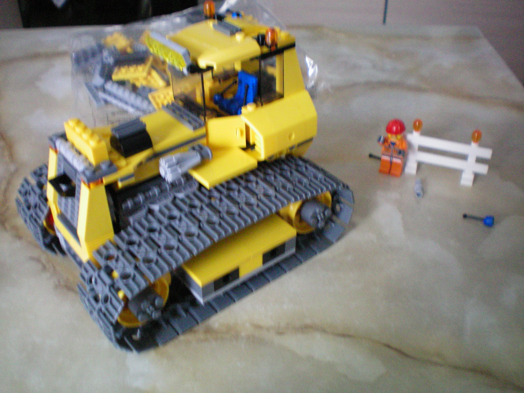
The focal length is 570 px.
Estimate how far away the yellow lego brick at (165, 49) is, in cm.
29.3
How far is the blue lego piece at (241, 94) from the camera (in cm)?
33.4
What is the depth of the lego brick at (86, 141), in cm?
28.8
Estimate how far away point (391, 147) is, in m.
0.398
